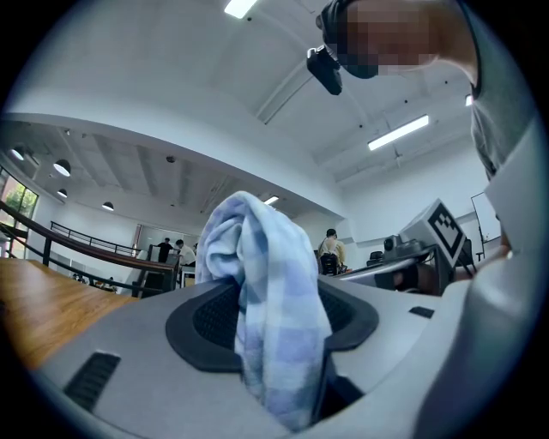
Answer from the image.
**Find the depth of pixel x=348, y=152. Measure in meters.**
From the viewpoint of this photo, pixel x=348, y=152 is 2.38 meters away.

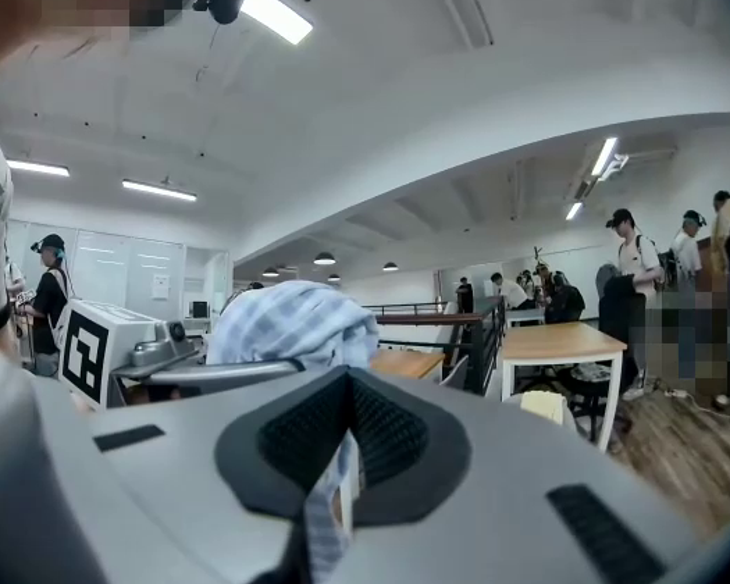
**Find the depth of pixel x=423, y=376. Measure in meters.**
From the viewpoint of this photo, pixel x=423, y=376 is 1.03 meters away.

